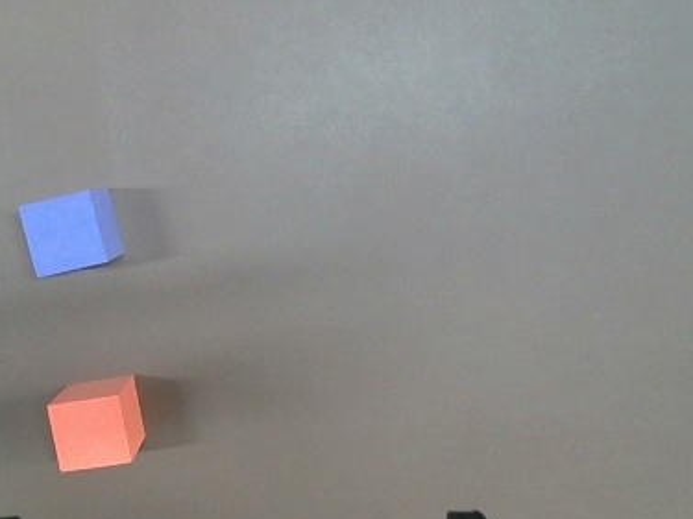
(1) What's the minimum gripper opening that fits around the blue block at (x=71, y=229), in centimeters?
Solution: 7.3 cm
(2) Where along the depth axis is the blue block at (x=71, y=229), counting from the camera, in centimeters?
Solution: 57.3 cm
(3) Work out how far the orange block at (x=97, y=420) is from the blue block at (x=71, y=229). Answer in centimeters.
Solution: 16.4 cm
